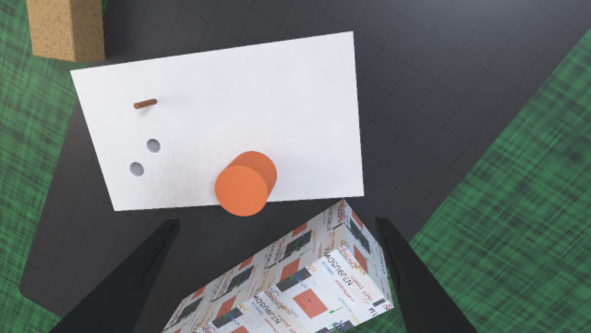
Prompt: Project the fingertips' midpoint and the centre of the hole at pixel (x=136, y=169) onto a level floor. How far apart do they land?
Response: 12.6 centimetres

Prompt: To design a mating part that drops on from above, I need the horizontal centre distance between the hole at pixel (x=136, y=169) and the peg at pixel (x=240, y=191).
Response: 8.8 centimetres

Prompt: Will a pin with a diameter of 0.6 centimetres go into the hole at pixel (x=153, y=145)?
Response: yep

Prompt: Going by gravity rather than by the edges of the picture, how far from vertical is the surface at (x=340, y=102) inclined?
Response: 90°

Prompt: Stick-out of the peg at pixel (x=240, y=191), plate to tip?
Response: 3.2 centimetres

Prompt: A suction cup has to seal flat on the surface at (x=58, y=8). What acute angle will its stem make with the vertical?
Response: 0°

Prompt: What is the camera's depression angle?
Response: 70°

